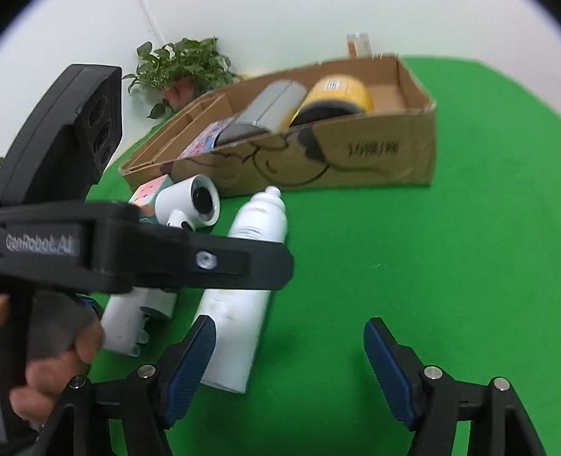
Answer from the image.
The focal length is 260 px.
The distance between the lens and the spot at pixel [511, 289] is 142 mm.
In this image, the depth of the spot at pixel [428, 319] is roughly 156 mm.
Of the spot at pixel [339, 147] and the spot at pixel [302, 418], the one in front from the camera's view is the spot at pixel [302, 418].
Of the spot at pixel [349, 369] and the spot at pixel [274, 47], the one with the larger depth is the spot at pixel [274, 47].
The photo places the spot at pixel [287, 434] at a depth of 128 mm.
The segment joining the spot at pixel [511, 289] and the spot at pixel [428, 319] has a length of 82 mm.
